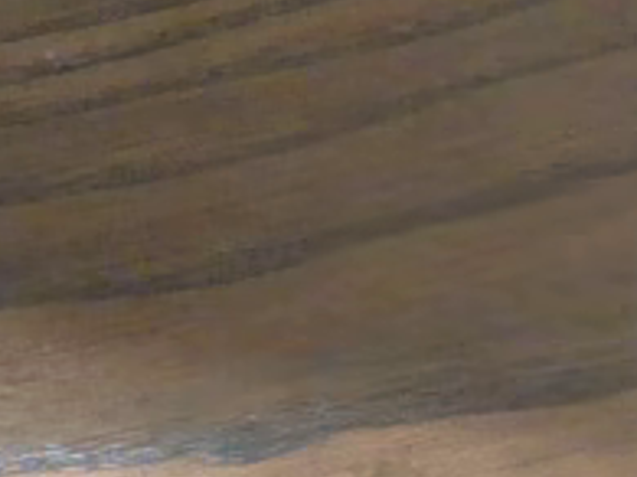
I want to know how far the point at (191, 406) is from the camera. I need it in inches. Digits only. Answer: 6.1
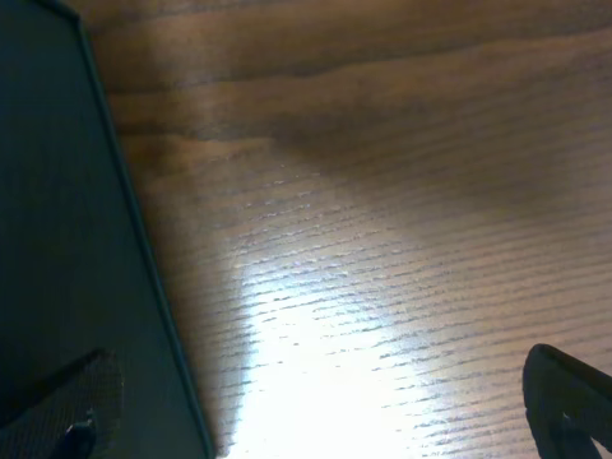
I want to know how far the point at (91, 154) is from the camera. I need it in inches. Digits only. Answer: 5.4
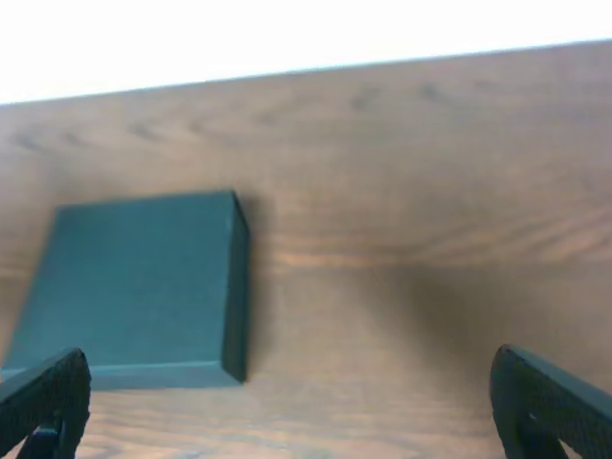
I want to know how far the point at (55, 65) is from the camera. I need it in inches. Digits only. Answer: 25.2
